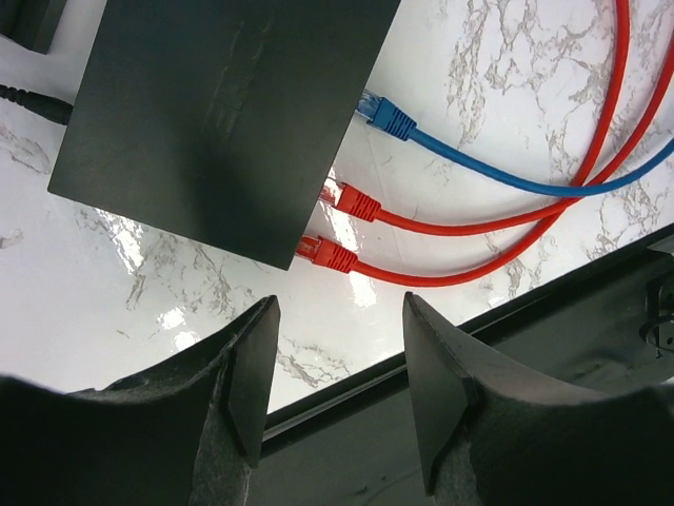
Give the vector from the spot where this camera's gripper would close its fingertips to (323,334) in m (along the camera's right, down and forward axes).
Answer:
(-0.009, 0.027, 0.085)

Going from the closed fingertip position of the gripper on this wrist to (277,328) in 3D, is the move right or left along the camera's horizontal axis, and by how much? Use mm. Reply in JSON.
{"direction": "left", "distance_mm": 22}

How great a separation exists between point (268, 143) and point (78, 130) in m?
0.070

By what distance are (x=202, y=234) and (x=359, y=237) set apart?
0.085 m

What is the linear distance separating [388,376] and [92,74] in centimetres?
21.8

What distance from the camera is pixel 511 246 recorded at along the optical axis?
10.17 inches

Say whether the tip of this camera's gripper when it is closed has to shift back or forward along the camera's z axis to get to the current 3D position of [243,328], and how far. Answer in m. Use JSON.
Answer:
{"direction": "back", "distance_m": 0.040}

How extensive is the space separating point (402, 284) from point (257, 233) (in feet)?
0.289

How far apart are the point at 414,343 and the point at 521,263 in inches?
6.60

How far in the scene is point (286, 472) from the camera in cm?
24.9

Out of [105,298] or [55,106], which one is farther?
[105,298]

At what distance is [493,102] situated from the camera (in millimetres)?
227

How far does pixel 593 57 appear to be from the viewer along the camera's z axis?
239 mm

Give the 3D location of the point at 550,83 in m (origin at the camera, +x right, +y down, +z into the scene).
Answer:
(0.119, -0.098, 0.235)

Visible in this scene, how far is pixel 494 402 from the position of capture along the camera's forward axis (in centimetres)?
6.2

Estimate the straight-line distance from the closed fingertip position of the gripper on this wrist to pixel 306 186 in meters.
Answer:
0.060

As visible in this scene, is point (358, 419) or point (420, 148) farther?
point (358, 419)

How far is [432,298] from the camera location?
251 millimetres

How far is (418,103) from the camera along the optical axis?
0.214 metres

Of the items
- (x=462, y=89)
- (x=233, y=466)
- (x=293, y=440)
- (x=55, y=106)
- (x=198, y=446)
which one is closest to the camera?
(x=198, y=446)

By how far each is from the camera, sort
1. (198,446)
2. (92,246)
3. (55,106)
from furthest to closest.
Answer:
1. (92,246)
2. (55,106)
3. (198,446)

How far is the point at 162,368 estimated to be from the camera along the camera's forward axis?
0.084m

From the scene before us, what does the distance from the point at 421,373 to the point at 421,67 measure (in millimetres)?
160

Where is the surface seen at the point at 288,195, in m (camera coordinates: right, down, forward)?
(-0.024, -0.026, 0.181)

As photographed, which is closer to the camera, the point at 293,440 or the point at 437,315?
the point at 437,315

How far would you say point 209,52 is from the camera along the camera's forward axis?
15.7 cm

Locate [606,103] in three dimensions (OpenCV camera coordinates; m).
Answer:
(0.160, -0.092, 0.249)
